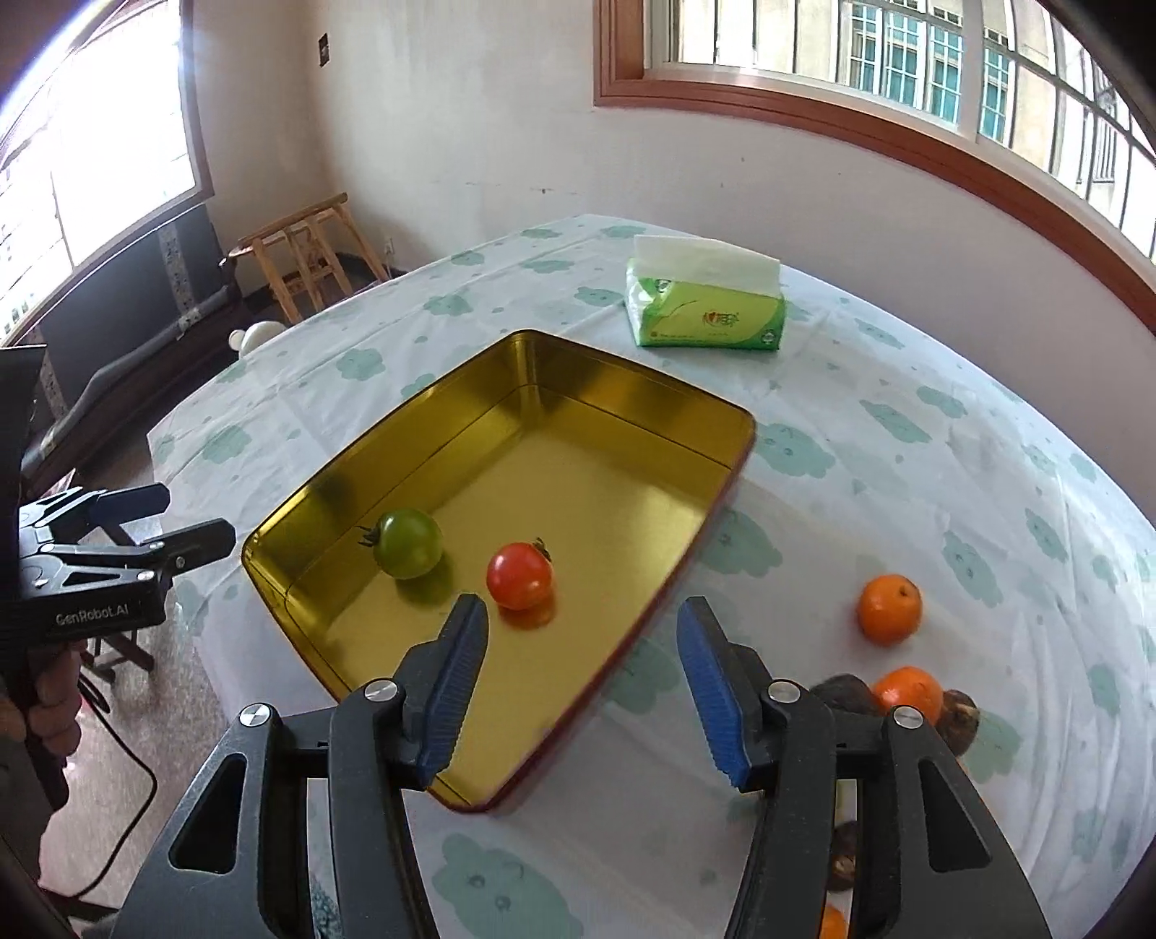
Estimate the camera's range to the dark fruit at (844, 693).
About 14.6 cm from the camera.
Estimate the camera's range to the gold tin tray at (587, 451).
About 28.2 cm from the camera.
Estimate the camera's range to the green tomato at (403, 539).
About 20.3 cm from the camera.
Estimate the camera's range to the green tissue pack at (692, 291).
About 33.0 cm from the camera.
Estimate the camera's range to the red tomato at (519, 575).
About 19.6 cm from the camera.
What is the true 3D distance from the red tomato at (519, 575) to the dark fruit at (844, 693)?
About 15.3 cm, straight-line.
